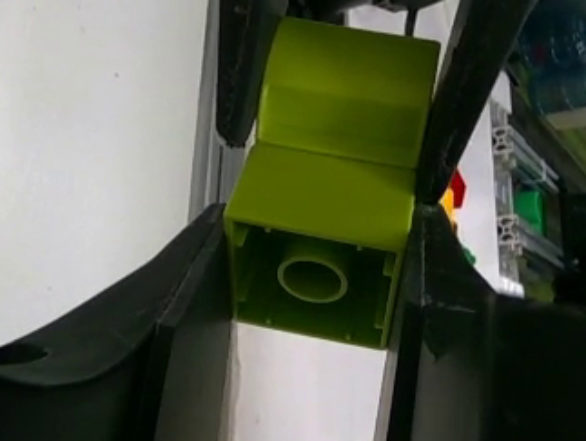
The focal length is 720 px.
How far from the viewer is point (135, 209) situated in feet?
1.262

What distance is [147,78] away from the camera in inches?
15.84

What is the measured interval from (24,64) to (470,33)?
273 mm

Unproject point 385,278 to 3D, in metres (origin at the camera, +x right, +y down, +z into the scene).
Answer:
(0.013, 0.008, 0.105)

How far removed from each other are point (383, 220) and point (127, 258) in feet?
0.889

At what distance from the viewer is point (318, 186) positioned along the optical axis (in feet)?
0.429

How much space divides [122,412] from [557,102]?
3918 millimetres

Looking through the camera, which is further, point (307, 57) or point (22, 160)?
point (22, 160)

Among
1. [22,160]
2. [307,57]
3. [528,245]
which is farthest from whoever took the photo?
[528,245]

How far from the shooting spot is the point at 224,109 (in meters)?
0.128

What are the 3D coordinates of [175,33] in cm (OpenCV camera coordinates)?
(-7.2, -11.4, 42.6)

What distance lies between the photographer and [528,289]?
957 mm

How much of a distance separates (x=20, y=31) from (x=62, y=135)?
5.3 centimetres

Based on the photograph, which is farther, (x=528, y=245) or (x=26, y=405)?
(x=528, y=245)

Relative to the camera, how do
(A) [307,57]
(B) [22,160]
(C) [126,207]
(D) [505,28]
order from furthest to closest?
(C) [126,207] > (B) [22,160] > (A) [307,57] > (D) [505,28]

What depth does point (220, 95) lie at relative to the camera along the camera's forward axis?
0.126 meters

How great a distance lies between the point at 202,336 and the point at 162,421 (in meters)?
0.025

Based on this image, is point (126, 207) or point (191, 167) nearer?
point (126, 207)

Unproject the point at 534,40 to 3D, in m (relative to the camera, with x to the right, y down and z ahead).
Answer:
(1.277, -0.950, 3.666)

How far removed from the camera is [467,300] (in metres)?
0.096

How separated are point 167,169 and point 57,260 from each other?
92 mm

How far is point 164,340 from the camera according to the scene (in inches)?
3.38

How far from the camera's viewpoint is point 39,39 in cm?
34.1
